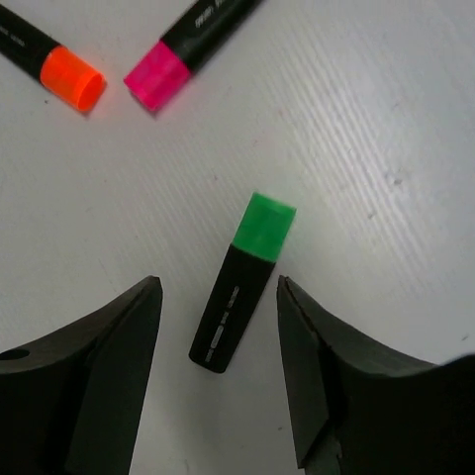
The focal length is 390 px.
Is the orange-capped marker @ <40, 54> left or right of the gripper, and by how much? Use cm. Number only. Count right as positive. -11
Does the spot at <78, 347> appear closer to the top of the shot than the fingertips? no
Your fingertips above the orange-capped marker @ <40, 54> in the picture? no
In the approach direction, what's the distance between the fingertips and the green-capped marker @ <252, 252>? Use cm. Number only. 5
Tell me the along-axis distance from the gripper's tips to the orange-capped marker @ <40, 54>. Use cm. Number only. 15
